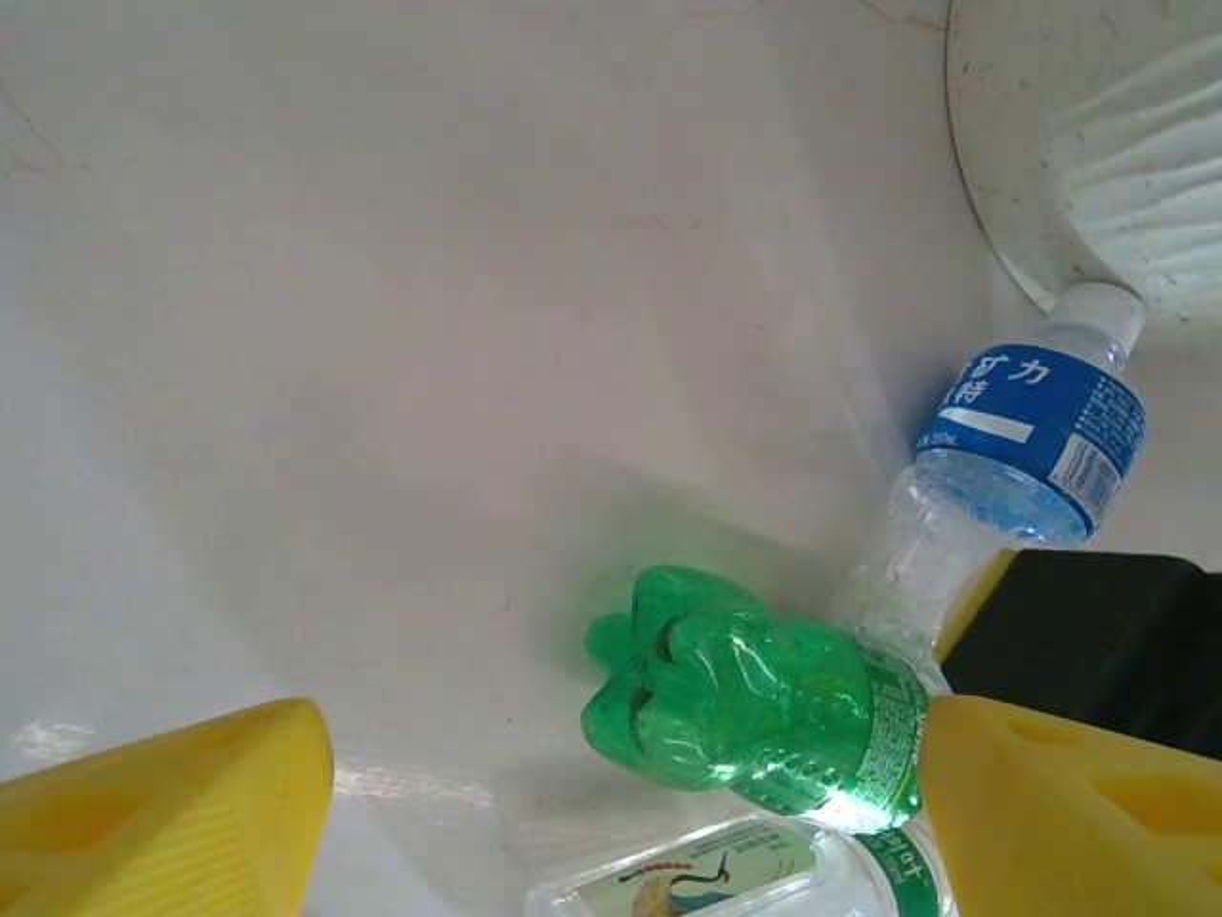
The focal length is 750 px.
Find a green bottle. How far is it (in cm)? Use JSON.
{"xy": [791, 715], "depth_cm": 20.4}
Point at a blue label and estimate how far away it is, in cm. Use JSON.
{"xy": [1033, 409], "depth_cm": 24.4}
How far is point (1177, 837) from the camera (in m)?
0.06
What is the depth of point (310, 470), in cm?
21.4
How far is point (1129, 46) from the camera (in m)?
0.22
